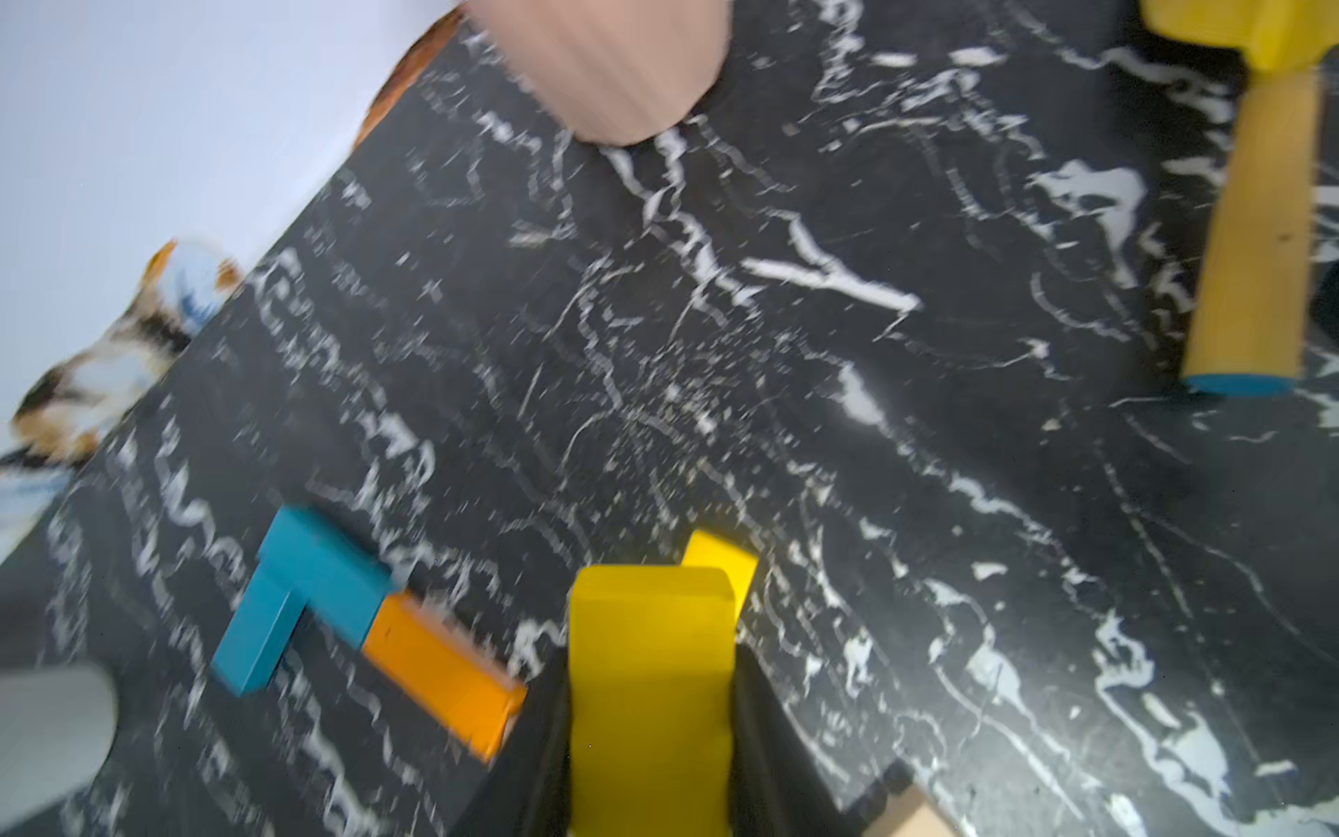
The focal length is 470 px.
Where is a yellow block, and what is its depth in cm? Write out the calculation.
Position in the image: (653, 617)
Endpoints: (572, 701), (729, 701)
Span in the image = 729 - 572 = 157 px
Real span ≈ 2.7 cm
Depth = focal length · real span / span in the image = 470 · 2.7 / 157 = 8.1 cm
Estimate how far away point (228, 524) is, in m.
0.293
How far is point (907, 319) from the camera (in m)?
0.207
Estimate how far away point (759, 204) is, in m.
0.234
